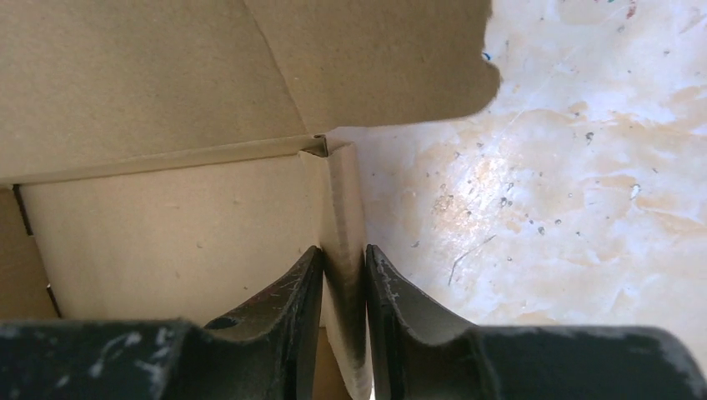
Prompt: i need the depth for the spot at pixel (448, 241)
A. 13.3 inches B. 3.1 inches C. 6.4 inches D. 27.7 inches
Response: C

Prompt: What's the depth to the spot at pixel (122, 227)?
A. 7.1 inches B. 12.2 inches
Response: A

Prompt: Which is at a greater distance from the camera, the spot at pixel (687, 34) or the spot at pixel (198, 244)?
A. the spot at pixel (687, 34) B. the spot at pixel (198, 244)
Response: B

